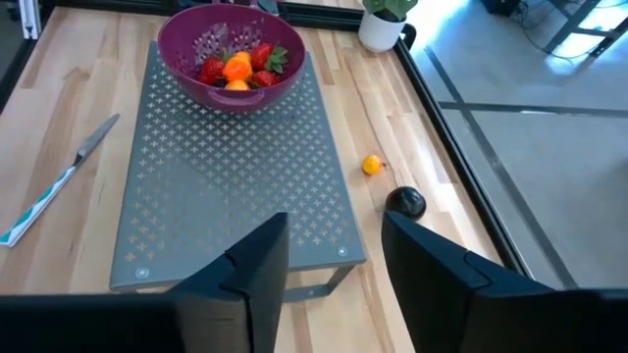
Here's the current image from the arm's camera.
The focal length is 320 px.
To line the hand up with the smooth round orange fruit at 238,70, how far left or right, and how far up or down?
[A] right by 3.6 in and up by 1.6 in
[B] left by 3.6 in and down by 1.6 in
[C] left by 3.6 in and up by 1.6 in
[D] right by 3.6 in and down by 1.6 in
[C] left by 3.6 in and up by 1.6 in
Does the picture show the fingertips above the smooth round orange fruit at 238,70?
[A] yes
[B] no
[B] no
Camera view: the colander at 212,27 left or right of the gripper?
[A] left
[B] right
[A] left
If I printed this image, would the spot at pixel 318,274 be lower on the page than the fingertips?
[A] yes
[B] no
[A] yes
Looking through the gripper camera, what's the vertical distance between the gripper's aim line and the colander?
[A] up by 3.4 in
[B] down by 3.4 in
[A] up by 3.4 in
